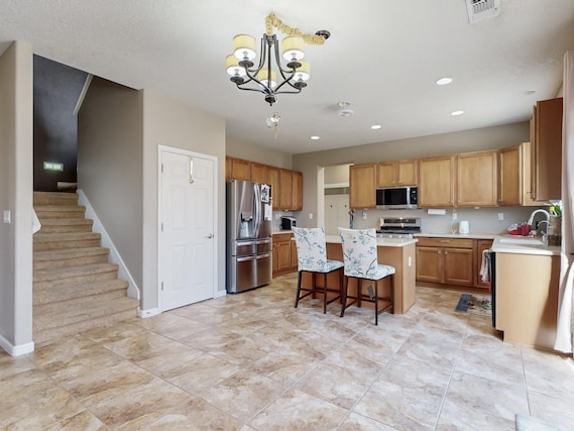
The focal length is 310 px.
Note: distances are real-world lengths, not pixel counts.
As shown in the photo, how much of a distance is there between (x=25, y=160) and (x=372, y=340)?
138 inches

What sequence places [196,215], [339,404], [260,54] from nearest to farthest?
1. [339,404]
2. [260,54]
3. [196,215]

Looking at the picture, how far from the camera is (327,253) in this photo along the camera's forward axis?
169 inches

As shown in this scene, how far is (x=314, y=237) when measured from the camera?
3650mm

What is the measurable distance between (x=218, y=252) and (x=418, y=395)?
3.27 m

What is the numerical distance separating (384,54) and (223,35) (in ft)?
4.61

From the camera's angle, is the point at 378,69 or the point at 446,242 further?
the point at 446,242

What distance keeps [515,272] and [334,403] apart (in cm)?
207

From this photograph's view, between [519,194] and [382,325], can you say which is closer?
[382,325]

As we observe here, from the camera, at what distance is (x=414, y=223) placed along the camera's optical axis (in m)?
5.60

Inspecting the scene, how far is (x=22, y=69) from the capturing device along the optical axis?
2765 mm

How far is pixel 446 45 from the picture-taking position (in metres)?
2.59

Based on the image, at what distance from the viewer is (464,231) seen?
506cm

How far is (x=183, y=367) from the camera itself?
2.47 meters

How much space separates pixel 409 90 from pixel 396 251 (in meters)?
1.88

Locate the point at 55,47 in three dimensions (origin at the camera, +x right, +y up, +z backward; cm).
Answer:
(-202, 147, -281)

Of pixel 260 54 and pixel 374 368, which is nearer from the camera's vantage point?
pixel 374 368

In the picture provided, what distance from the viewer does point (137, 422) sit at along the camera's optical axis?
1.83 metres

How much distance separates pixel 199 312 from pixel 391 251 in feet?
8.09

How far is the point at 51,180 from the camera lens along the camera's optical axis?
592 centimetres

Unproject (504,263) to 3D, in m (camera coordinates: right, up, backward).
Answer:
(2.02, -0.45, -2.80)

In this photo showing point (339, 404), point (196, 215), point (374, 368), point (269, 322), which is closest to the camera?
point (339, 404)

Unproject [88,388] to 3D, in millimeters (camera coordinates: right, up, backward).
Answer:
(-1369, -1193, -2210)
